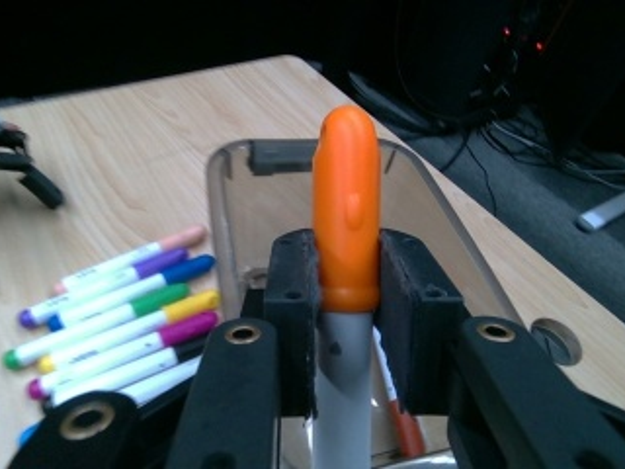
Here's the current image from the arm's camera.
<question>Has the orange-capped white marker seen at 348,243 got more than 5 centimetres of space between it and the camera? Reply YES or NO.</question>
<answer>YES</answer>
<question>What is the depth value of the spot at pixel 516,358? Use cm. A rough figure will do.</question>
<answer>6 centimetres</answer>
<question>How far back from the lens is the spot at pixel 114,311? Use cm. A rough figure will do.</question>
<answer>32 centimetres</answer>
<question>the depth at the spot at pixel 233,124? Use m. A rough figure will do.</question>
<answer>0.53 metres</answer>
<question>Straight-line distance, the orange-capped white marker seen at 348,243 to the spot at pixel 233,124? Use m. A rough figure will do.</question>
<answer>0.47 metres</answer>
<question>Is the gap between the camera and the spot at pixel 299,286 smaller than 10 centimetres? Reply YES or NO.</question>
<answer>YES</answer>
